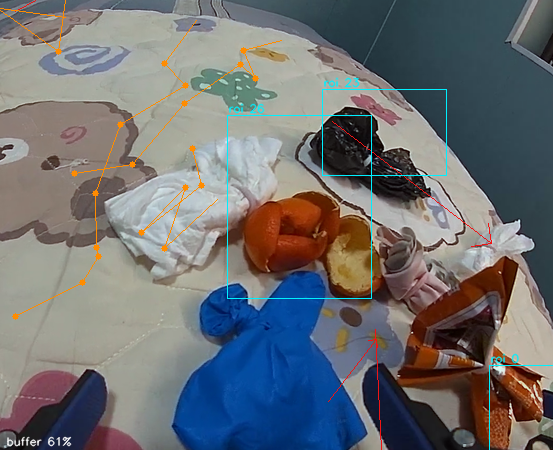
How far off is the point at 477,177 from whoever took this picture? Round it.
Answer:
Looking through the camera, the point at 477,177 is about 0.85 meters away.
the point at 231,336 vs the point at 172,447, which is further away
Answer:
Checking the point at 231,336 against the point at 172,447, the farther from the camera turns out to be the point at 231,336.
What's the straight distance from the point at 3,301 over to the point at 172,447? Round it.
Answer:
Going straight from the point at 3,301 to the point at 172,447 covers 0.11 meters.
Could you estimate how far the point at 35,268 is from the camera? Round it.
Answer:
The point at 35,268 appears at a camera distance of 0.13 meters.
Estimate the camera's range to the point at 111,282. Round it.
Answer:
The point at 111,282 lies at roughly 0.15 meters from the camera.
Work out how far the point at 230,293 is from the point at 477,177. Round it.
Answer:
Between the point at 230,293 and the point at 477,177, the distance is 0.98 meters.
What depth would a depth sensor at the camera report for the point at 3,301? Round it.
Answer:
From the lens, the point at 3,301 is about 0.11 meters away.
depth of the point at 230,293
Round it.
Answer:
In this image, the depth of the point at 230,293 is roughly 0.15 meters.
